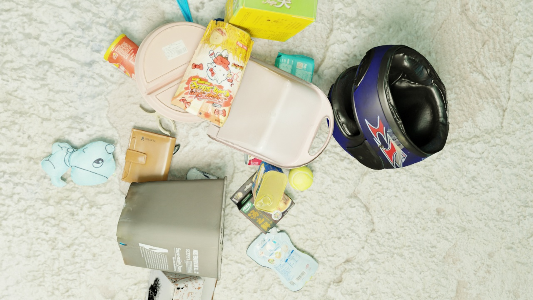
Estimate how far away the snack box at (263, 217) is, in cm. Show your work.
Edge pixels: (243, 184), (280, 219)
True size ≈ 13.3 cm
Size in the image = √((280 − 243)² + (219 − 184)²) = 51 px
Focal length ≈ 380 px
Depth = focal length × true size / size in the image = 380 × 13.3 / 51 = 99.1 cm
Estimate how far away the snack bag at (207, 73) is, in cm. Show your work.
Edge pixels: (235, 26), (195, 115)
True size ≈ 21.2 cm
Size in the image = √((235 − 195)² + (115 − 26)²) = 98 px
Depth = focal length × true size / size in the image = 380 × 21.2 / 98 = 82.2 cm
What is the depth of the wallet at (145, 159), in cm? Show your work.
Edge pixels: (152, 132), (141, 182)
True size ≈ 12.3 cm
Size in the image = √((152 − 141)² + (182 − 132)²) = 51 px
Depth = focal length × true size / size in the image = 380 × 12.3 / 51 = 91.6 cm
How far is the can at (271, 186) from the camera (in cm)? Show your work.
Edge pixels: (276, 166), (260, 210)
True size ≈ 10.9 cm
Size in the image = √((276 − 260)² + (210 − 166)²) = 47 px
Depth = focal length × true size / size in the image = 380 × 10.9 / 47 = 88.1 cm
